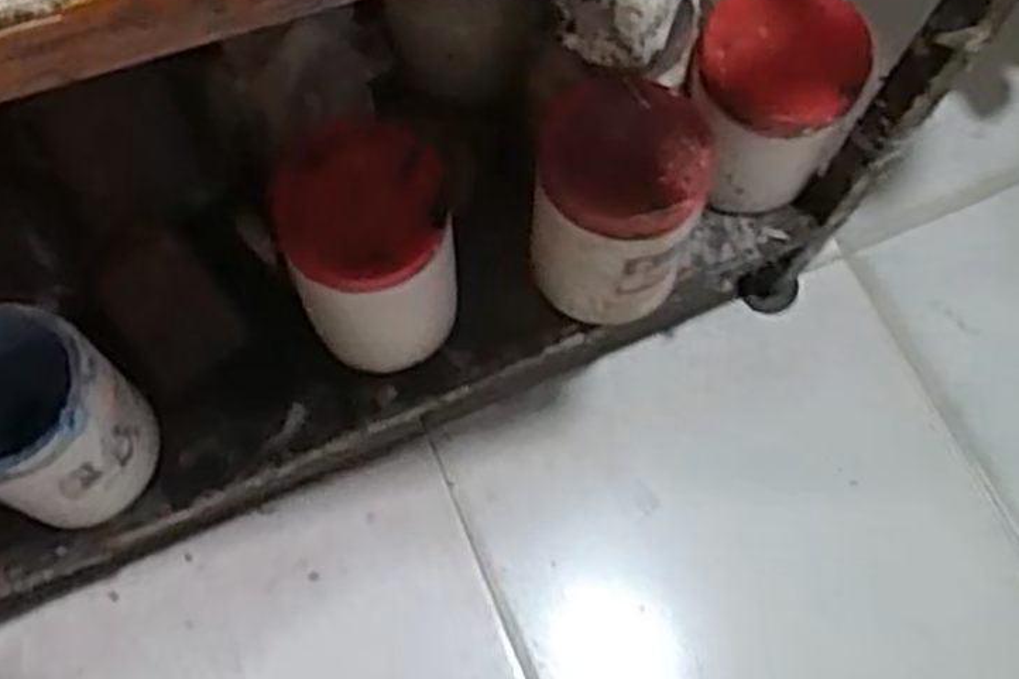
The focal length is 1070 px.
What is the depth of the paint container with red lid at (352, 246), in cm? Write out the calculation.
Opposite edges: (363, 118), (363, 372)
Actual span ≈ 15.6 cm
Span in the image = 372 - 118 = 254 px
Distance from the camera = focal length × actual span / span in the image = 1070 × 15.6 / 254 = 65.7 cm
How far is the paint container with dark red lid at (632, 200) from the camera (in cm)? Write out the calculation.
Opposite edges: (615, 74), (615, 326)
Actual span ≈ 15.8 cm
Span in the image = 326 - 74 = 252 px
Distance from the camera = focal length × actual span / span in the image = 1070 × 15.8 / 252 = 67.1 cm
